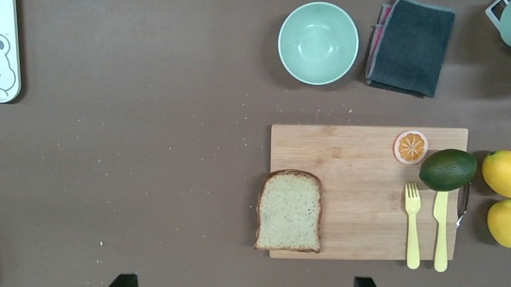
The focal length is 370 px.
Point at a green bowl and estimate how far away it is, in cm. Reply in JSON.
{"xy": [318, 42], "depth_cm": 58.2}
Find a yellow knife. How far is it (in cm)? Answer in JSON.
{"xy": [439, 210], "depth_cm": 62.4}
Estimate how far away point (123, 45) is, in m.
0.60
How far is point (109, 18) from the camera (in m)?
0.59
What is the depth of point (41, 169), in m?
0.64
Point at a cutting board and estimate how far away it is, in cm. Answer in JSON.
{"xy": [364, 217], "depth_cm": 63.4}
